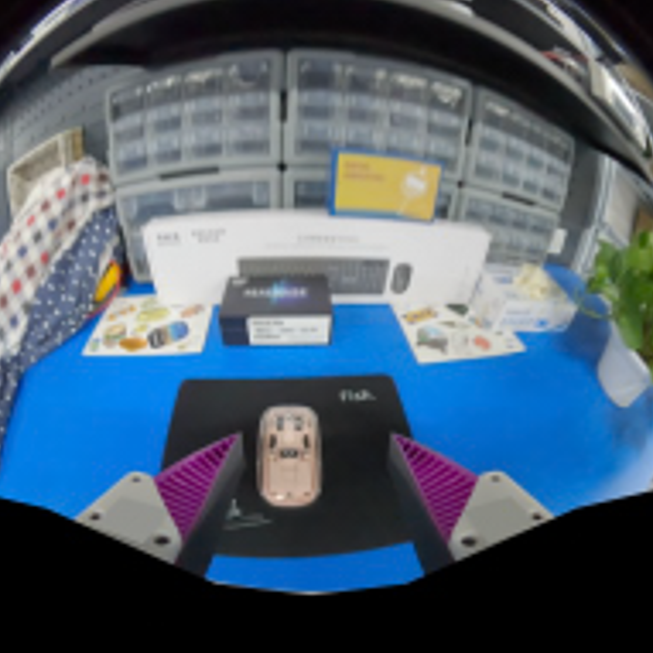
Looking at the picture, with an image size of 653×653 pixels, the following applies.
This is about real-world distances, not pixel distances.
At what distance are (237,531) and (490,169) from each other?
2.010 feet

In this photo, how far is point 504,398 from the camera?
34.4 centimetres

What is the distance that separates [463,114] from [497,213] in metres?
0.200

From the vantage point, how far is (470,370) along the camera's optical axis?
0.382m

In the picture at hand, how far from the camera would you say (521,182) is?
1.379ft

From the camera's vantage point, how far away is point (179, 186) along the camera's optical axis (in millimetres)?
388

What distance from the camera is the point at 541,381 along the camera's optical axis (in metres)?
0.366

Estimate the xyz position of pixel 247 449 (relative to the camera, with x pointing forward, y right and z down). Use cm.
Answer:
(27.7, -7.8, 12.5)

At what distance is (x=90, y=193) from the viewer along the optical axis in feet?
1.236

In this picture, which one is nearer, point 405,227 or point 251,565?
point 251,565

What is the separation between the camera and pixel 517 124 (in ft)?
1.117

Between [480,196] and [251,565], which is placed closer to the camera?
[251,565]

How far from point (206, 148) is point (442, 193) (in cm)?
38.0

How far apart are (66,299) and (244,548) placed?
0.437m

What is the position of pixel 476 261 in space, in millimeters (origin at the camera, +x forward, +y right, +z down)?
(453, 256, -109)

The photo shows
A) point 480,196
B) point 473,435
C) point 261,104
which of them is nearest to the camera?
point 473,435

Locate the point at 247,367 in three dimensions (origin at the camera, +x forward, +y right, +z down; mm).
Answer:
(366, -99, 52)

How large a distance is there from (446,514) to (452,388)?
0.995 ft

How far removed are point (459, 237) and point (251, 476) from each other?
43.2 cm

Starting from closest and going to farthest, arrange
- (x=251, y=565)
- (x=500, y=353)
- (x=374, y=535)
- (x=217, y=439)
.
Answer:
(x=251, y=565) → (x=374, y=535) → (x=217, y=439) → (x=500, y=353)

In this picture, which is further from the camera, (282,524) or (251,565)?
(282,524)

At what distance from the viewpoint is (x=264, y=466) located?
25.0 cm

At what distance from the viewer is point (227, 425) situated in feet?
0.970
